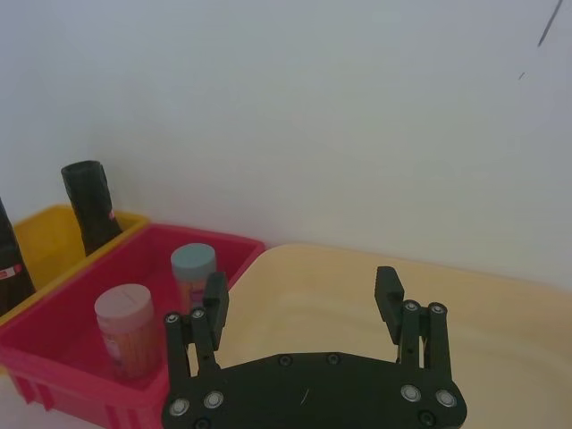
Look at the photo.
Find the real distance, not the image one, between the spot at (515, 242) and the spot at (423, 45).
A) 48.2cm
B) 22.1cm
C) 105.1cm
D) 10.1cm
B) 22.1cm
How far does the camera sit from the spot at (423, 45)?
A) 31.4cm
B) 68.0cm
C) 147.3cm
A) 31.4cm
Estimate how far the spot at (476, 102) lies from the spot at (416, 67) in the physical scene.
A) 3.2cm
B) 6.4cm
B) 6.4cm
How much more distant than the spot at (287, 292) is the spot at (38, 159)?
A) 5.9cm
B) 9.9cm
B) 9.9cm
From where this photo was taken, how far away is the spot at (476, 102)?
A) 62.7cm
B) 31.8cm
B) 31.8cm
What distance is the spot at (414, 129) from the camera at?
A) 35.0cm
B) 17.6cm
A) 35.0cm
